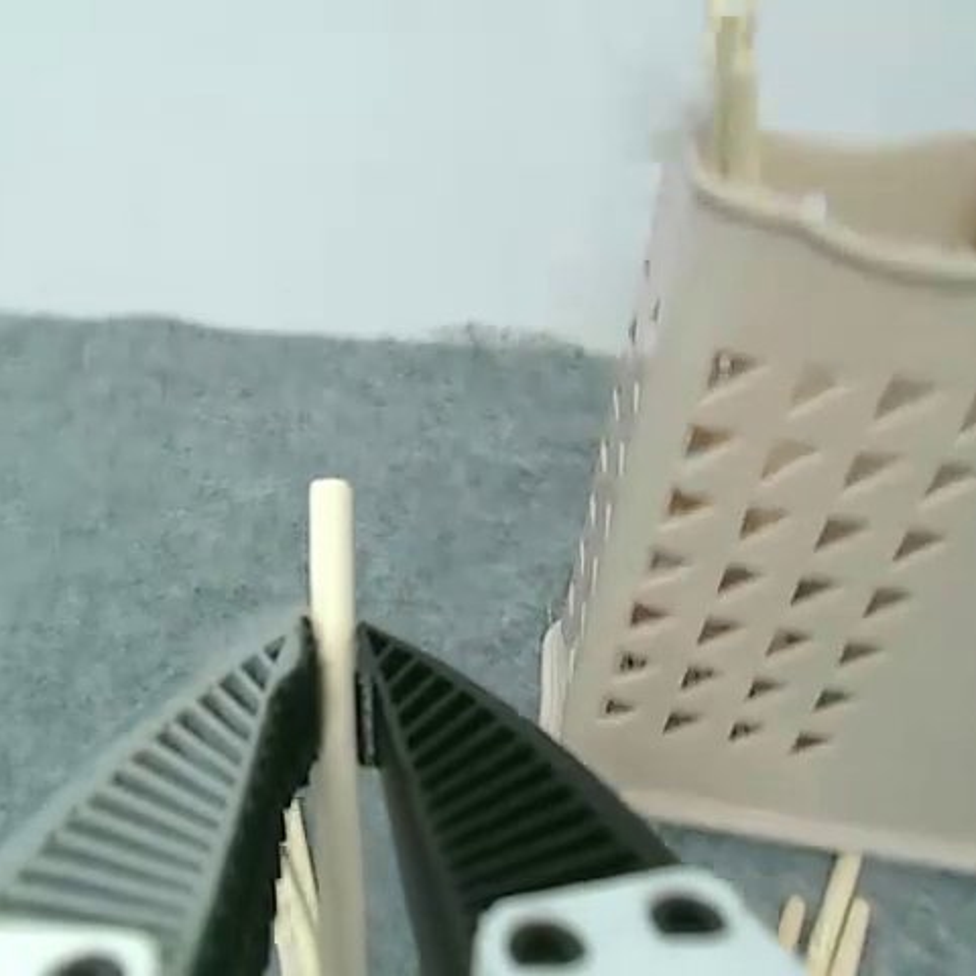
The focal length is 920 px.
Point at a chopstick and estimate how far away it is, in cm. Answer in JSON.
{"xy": [334, 674], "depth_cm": 13.0}
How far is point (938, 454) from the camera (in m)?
0.17
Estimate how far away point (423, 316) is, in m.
0.42
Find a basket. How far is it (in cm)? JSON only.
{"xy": [828, 552], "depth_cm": 18.7}
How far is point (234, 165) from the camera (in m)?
0.38
